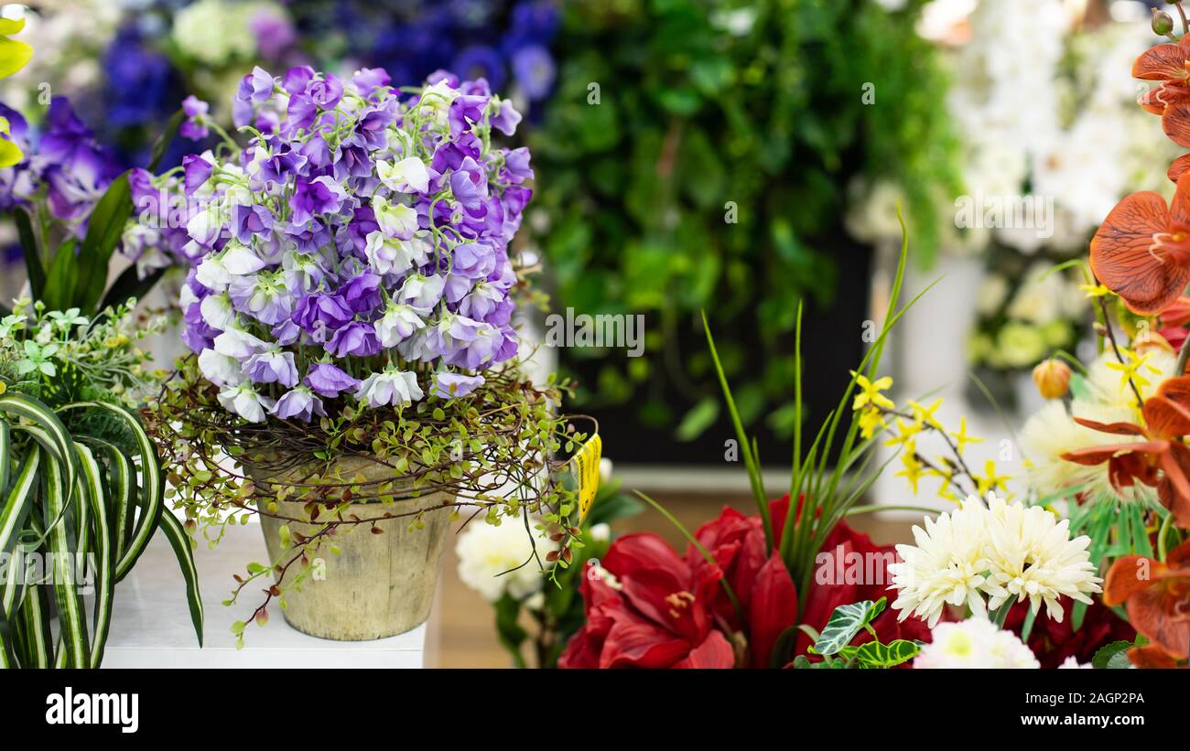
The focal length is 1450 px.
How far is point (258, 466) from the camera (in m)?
0.979
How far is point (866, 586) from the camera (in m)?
1.009
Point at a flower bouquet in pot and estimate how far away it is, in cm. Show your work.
Position in the image: (358, 342)
Edges: (353, 76), (363, 637)
Span in the image = sqrt((363 - 353)^2 + (637 - 76)^2) = 561 px
Real span ≈ 37.0 cm
Distance = focal length * real span / span in the image = 1450 * 37.0 / 561 = 95.6 cm
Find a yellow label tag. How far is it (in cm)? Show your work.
Position in the image: (587, 473)
Edges: (581, 524), (593, 435)
Span in the image = sqrt((593 - 581)^2 + (524 - 435)^2) = 90 px
Real span ≈ 6.2 cm
Distance = focal length * real span / span in the image = 1450 * 6.2 / 90 = 99.9 cm
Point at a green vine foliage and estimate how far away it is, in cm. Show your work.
Position in the image: (384, 469)
Edges: (167, 477), (584, 441)
Span in the image = sqrt((584 - 167)^2 + (477 - 441)^2) = 419 px
Real span ≈ 28.1 cm
Distance = focal length * real span / span in the image = 1450 * 28.1 / 419 = 97.2 cm
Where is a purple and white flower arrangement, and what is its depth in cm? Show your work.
Position in the image: (346, 241)
Edges: (182, 309), (528, 166)
Span in the image = sqrt((528 - 182)^2 + (309 - 166)^2) = 374 px
Real span ≈ 24.2 cm
Distance = focal length * real span / span in the image = 1450 * 24.2 / 374 = 93.8 cm
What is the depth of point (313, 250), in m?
0.938
